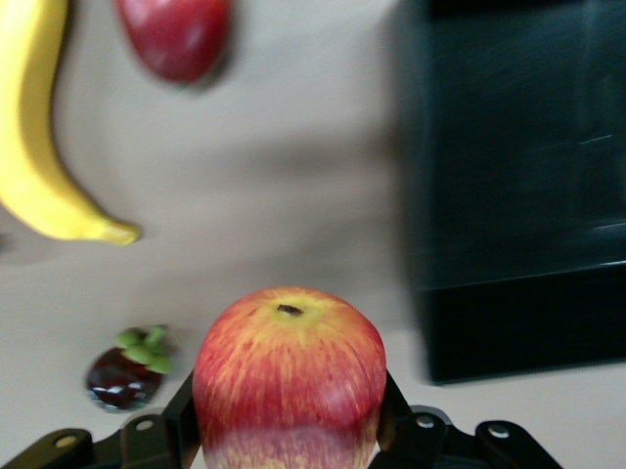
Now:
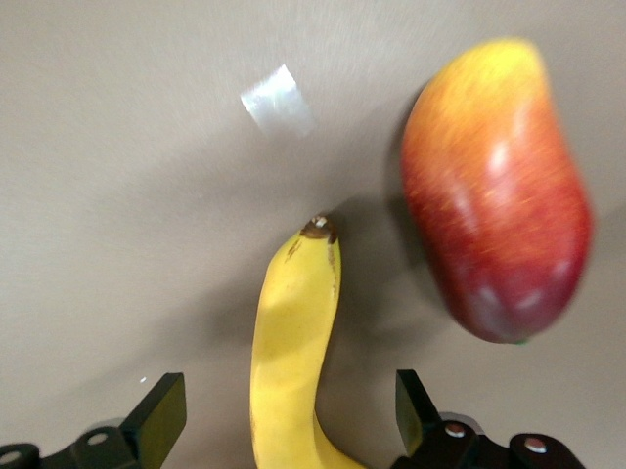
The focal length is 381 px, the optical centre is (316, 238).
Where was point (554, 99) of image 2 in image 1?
out of view
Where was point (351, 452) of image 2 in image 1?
[81, 185]
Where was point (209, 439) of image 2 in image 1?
out of view
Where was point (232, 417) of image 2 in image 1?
out of view
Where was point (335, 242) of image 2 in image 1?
out of view
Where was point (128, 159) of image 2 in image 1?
out of view
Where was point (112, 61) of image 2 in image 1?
out of view
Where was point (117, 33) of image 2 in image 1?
out of view
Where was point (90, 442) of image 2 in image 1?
on the gripper
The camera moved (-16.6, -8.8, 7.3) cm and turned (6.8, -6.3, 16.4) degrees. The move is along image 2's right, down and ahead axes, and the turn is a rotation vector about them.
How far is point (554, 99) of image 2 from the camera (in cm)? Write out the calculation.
Match in image 1: out of view, so can't triangulate
Depth by eye: about 17.0 cm
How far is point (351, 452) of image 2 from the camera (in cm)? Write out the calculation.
Match in image 1: (81, 185)
Lens distortion: small
Without the rotation = (81, 185) rotated by (-6.8, 6.3, -16.4) degrees = (136, 290)
Disparity in x = 136 - 351 = -215 px
Pixels from centre = 136 - 316 = -180 px
Depth = (focal length * move right - pixels from centre * move ahead) / disparity = (381 * (-16.6) - (-180) * 7.3) / (-215) = (-6324.6 - (-1314)) / (-215) = -5010.6 / (-215) = 23.3 cm
